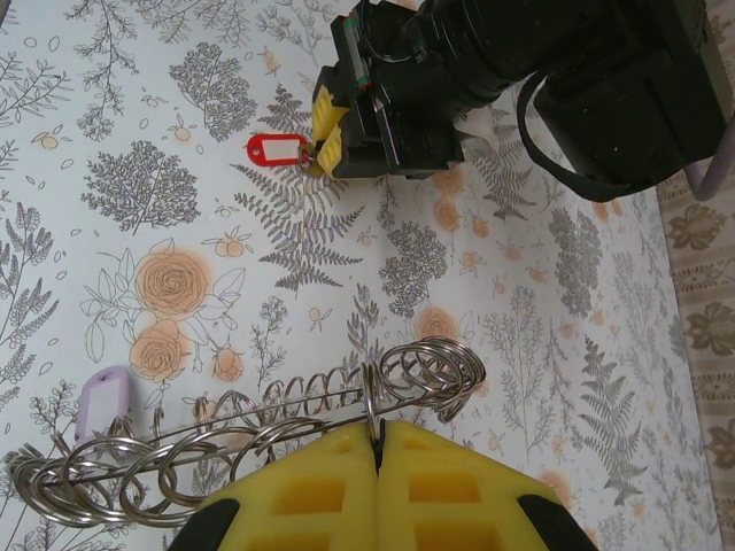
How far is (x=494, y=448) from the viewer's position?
35.1cm

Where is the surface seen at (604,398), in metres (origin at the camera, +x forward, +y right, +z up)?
(0.439, 0.231, -0.122)

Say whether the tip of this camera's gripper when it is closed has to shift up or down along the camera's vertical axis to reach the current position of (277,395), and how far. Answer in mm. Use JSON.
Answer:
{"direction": "down", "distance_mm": 38}

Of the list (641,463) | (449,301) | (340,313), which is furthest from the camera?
(641,463)

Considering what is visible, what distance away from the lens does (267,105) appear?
326mm

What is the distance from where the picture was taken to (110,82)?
271 mm

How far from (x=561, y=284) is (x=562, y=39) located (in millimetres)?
310

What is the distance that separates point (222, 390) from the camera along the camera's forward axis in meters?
0.258

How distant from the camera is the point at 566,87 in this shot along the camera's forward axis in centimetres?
20.0

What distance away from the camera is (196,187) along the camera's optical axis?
282 millimetres

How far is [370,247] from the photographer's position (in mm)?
340

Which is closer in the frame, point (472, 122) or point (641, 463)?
point (472, 122)

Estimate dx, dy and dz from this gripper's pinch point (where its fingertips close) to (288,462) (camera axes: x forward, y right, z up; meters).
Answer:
(-0.020, -0.015, 0.005)

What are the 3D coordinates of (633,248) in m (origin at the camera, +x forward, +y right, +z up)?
(0.547, 0.323, 0.033)

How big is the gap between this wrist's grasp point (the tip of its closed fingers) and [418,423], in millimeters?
240

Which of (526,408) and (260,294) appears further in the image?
(526,408)

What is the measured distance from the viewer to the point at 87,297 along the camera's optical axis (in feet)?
0.772

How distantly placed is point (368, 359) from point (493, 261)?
0.164 metres

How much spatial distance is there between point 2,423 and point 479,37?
277 mm

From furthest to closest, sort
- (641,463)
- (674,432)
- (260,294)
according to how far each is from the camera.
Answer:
(674,432) → (641,463) → (260,294)

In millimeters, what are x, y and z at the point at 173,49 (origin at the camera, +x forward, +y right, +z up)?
(298, -132, 151)

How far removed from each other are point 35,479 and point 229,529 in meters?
0.200

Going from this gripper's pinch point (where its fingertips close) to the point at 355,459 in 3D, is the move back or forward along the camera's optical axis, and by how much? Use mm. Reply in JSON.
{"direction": "back", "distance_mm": 20}

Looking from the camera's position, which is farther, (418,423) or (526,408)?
(526,408)

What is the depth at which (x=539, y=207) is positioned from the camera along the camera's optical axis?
467 mm

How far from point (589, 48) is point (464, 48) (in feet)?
0.174
